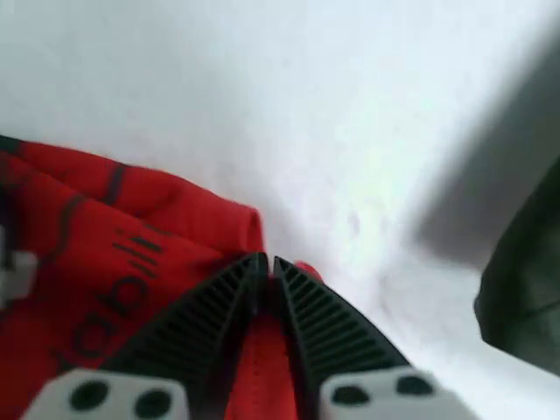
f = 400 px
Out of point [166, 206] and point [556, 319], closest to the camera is point [556, 319].
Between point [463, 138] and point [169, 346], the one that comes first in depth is point [169, 346].
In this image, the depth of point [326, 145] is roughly 157 mm.
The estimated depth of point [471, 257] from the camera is 164 mm.
